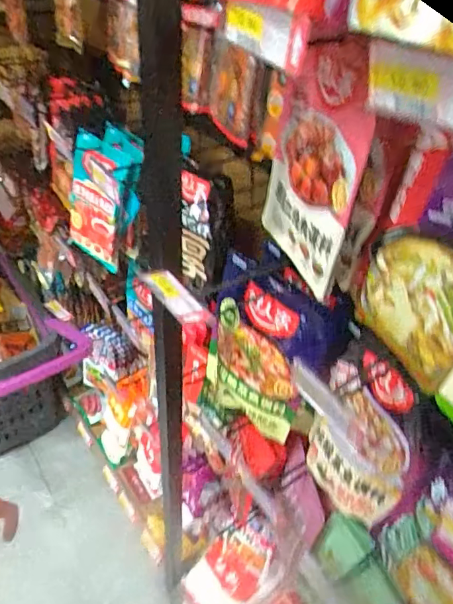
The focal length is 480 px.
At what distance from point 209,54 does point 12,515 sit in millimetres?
800

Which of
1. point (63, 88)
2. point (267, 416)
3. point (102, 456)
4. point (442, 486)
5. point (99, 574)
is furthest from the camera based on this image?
point (102, 456)

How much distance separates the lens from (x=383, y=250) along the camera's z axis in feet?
1.538

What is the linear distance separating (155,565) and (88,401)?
51.5 cm

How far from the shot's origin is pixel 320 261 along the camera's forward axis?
506 millimetres

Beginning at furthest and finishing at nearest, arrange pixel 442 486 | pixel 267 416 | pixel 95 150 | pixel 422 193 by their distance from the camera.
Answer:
pixel 95 150 → pixel 267 416 → pixel 442 486 → pixel 422 193

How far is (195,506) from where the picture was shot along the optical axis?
1.069 meters

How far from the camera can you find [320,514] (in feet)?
2.471

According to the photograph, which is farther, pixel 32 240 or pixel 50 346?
pixel 32 240

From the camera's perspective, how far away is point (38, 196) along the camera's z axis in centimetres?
129.9

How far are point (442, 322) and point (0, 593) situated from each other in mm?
1461

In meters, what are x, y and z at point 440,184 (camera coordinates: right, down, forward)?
(0.182, -0.100, 0.405)

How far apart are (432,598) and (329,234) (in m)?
0.418

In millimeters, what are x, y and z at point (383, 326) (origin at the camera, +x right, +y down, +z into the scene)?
(158, 24, 480)

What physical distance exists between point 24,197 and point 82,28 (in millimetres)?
481

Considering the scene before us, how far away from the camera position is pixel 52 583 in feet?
4.383

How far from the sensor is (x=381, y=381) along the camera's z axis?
0.565 meters

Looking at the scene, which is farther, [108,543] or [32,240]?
[32,240]

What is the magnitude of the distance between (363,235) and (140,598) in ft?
3.955

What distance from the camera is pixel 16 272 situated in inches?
58.71

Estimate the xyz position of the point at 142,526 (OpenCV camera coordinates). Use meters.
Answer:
(-0.238, 0.632, 1.342)

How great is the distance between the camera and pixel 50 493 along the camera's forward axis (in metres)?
1.467

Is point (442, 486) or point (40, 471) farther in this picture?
point (40, 471)
